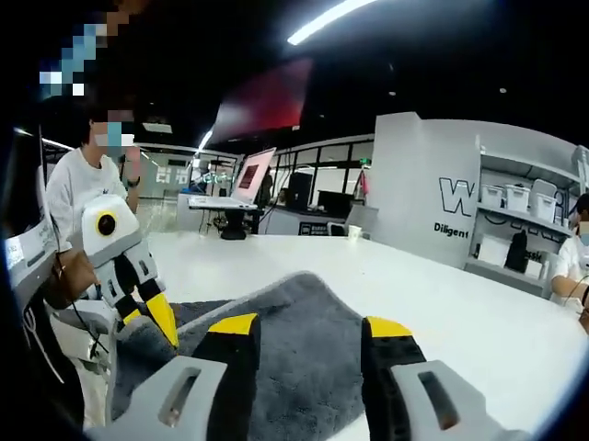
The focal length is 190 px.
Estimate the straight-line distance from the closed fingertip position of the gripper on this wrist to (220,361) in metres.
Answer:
0.084

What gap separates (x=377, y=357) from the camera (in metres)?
0.061

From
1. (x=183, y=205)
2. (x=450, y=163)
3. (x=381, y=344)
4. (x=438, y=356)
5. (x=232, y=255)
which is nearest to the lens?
(x=381, y=344)

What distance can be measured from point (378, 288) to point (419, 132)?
2.847m

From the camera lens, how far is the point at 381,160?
272.6 centimetres

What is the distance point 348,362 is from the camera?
0.179 metres

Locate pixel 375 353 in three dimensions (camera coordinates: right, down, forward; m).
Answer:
(0.029, 0.050, 0.064)

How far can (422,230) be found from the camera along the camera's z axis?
2.390m

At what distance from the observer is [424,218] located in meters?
2.368

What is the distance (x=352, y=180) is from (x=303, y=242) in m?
3.496

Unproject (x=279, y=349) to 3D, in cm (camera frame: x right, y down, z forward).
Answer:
(-2.9, 13.9, 19.5)

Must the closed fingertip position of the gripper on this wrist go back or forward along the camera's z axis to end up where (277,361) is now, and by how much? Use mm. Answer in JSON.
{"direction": "forward", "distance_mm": 48}

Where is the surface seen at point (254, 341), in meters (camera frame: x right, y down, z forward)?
(-0.025, 0.054, 0.082)

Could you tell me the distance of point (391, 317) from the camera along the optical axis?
319 millimetres

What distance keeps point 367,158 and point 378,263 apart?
356.8 centimetres

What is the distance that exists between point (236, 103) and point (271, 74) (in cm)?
23.8

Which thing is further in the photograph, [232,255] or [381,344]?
[232,255]

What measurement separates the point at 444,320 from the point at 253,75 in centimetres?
119.6

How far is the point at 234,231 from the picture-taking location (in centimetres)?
73.6

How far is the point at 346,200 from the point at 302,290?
3.018 m

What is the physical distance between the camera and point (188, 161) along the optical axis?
16.889ft

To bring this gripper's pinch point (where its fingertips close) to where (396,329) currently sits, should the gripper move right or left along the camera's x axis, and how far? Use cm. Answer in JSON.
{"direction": "right", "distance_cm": 3.4}

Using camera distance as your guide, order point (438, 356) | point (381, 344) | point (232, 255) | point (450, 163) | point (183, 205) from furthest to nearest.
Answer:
point (183, 205) → point (450, 163) → point (232, 255) → point (438, 356) → point (381, 344)

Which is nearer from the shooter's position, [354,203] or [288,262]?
[288,262]

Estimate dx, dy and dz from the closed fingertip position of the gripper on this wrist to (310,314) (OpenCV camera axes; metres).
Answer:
(-0.003, 0.068, 0.137)

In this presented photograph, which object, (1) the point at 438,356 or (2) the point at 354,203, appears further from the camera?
(2) the point at 354,203

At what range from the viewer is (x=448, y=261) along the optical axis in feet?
6.792
